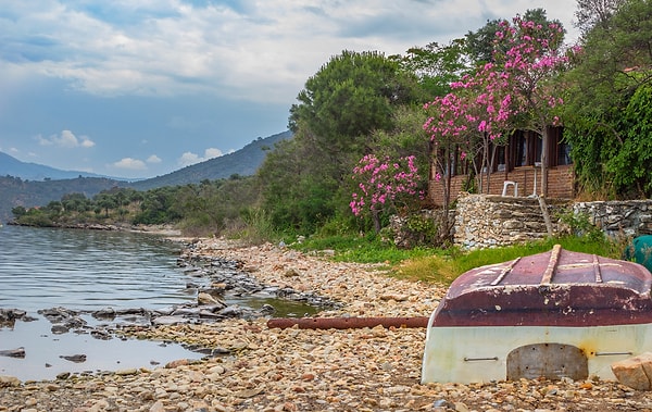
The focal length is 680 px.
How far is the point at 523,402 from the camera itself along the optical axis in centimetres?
498

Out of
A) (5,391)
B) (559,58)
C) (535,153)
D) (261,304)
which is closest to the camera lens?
(5,391)

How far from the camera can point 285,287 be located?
48.9 feet

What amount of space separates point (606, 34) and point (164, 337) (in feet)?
30.9

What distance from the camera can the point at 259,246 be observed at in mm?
28781

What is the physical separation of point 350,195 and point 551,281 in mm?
19402

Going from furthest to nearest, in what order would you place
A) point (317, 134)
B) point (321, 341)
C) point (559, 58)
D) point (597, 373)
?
point (317, 134), point (559, 58), point (321, 341), point (597, 373)

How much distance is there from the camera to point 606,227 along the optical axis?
13.2 meters

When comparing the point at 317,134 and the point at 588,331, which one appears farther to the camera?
the point at 317,134

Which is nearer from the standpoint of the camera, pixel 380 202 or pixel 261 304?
pixel 261 304

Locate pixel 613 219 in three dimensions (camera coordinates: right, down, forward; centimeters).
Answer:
(553, 25, 1307)

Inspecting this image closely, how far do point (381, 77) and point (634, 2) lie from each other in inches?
762

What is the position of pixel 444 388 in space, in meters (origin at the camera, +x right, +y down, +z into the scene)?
(0.95, 1.46, 5.44)

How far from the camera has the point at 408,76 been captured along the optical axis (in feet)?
106

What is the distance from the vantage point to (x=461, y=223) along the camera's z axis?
18391mm

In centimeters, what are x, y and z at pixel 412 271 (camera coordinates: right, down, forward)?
(177, 133, 1388)

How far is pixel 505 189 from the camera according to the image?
18.7m

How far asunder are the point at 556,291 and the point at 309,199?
24.5 meters

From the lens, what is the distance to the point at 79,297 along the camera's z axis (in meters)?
14.2

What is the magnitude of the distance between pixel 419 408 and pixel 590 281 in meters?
1.90

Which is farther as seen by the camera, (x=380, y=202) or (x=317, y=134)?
(x=317, y=134)

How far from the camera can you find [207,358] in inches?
317

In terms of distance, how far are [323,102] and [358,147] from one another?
4.61 meters
